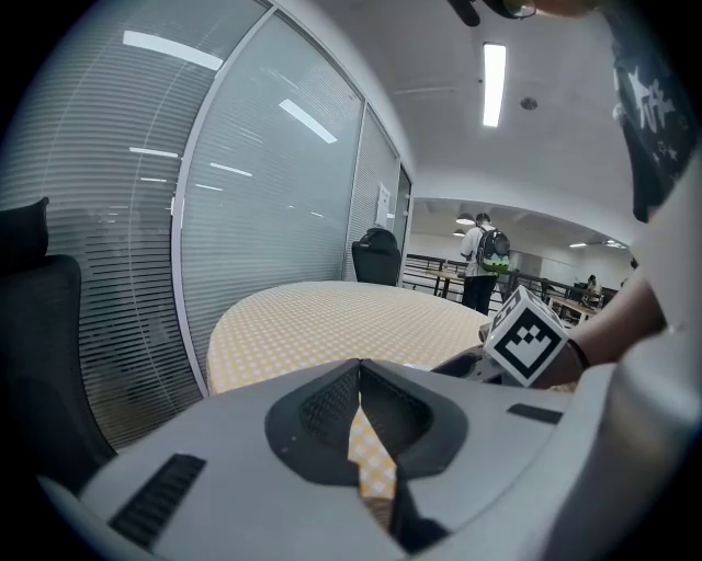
The spot at x=348, y=306 is at a depth of 59 cm.
Measured from the camera, the spot at x=394, y=237 is 107 cm away.
From where the picture was taken, the spot at x=258, y=318 is about 41 cm away.
The spot at x=258, y=318 and the spot at x=394, y=237 sit about 93 cm from each other.
From where the picture was taken, the spot at x=279, y=187 is about 72 cm away.
Measured from the camera, the spot at x=477, y=147 is 212 cm away.
The camera depth at the spot at x=361, y=254 is 122 cm.
The z-distance from the camera to the spot at x=373, y=241 is 114 cm.
